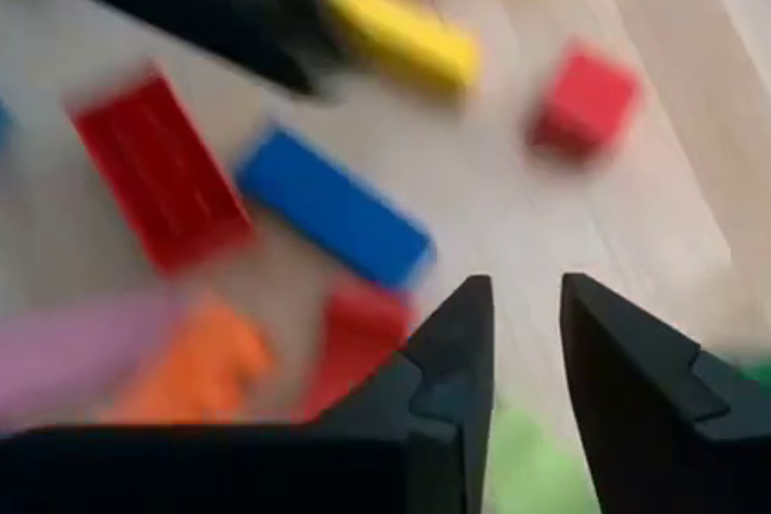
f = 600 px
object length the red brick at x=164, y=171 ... 6 cm
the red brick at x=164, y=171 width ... 3 cm
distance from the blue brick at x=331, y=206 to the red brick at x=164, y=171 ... 5 cm
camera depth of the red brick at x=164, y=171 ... 19 cm
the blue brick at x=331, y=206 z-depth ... 20 cm
